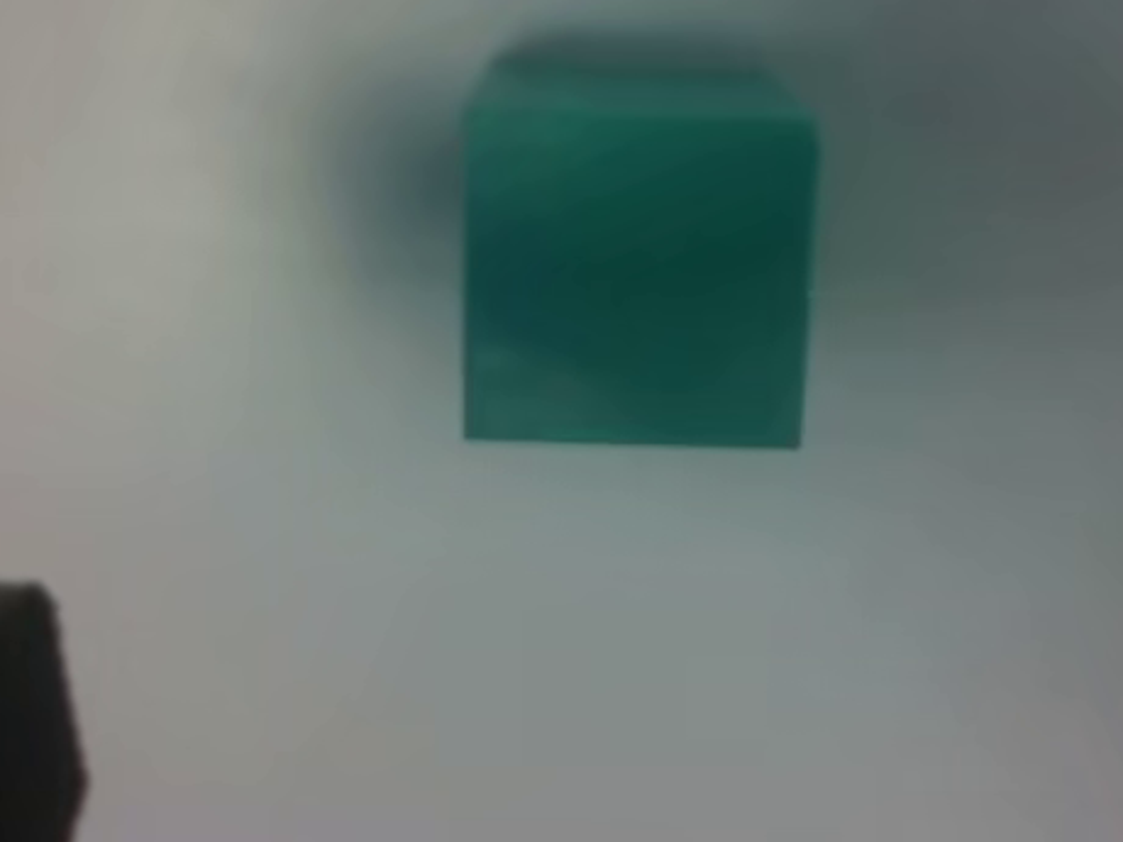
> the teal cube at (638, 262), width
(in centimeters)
4.2
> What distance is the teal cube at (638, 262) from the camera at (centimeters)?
17.4
